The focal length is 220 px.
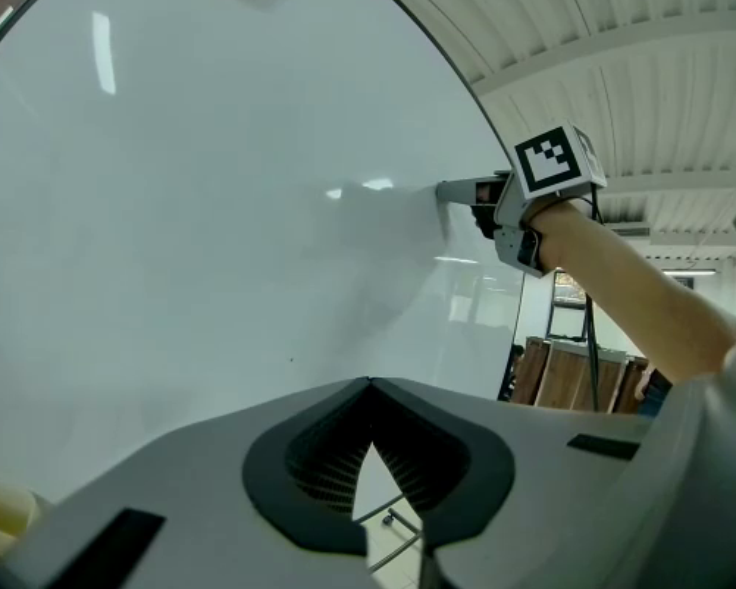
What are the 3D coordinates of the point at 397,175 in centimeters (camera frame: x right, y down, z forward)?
(3.5, -14.5, 24.4)

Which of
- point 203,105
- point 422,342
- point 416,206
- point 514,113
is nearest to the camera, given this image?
point 203,105

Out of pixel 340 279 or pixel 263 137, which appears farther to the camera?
pixel 340 279

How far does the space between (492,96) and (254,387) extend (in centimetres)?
204.0

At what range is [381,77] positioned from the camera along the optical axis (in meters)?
0.201

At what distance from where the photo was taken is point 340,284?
218 mm

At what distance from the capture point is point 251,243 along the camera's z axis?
0.159 meters

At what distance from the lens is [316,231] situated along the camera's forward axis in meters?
0.192

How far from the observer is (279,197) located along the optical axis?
0.165 meters

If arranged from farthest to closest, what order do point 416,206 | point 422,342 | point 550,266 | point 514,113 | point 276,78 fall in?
1. point 514,113
2. point 422,342
3. point 416,206
4. point 550,266
5. point 276,78

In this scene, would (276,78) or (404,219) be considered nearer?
(276,78)

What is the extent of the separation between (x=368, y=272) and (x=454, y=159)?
27.2 cm

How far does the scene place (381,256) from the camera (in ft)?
0.812

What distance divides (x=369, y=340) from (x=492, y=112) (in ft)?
7.285

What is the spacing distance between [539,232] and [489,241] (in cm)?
28.5

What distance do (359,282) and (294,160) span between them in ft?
0.438

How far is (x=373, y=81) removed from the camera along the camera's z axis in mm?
196

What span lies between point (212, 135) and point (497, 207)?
27.4 cm

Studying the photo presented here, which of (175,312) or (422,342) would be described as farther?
(422,342)

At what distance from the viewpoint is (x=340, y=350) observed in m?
0.231

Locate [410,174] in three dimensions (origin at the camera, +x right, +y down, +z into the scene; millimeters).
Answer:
(55, -157, 259)

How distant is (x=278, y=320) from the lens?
0.183 metres

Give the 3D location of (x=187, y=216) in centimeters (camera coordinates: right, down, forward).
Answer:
(-12.8, -5.1, 12.5)
